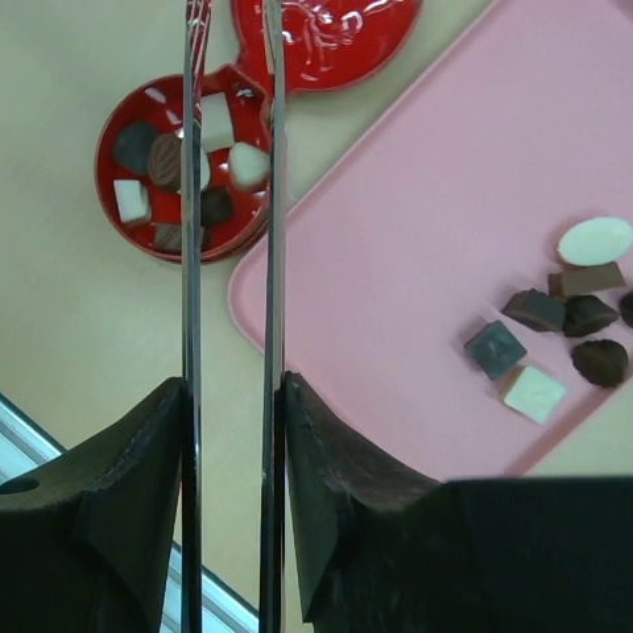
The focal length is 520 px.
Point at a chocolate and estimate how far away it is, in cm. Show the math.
Location: (215, 121)
Edges: (216, 94), (218, 148)
Apparent size = sqrt((218 - 216)^2 + (148 - 94)^2) = 54 px
Actual size: about 3.2 cm
Distance = focal length * actual size / apparent size = 520 * 3.2 / 54 = 30.8 cm
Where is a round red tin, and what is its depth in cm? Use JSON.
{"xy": [106, 172], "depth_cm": 31.6}
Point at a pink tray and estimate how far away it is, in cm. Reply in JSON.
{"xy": [396, 251], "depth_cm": 32.7}
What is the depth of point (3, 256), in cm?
35.7
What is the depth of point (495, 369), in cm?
30.6
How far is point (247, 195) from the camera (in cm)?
32.5
